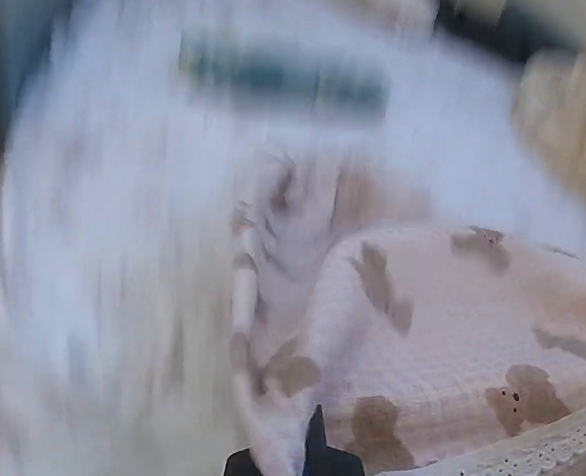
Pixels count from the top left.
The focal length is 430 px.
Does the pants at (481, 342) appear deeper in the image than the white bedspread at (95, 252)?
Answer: No
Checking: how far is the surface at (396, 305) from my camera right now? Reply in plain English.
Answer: The image puts the surface at (396, 305) at a depth of 17.0 cm.
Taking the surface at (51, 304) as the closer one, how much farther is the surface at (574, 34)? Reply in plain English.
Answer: Subtracting the depth of the surface at (51, 304) from that of the surface at (574, 34) gives 82.0 cm.
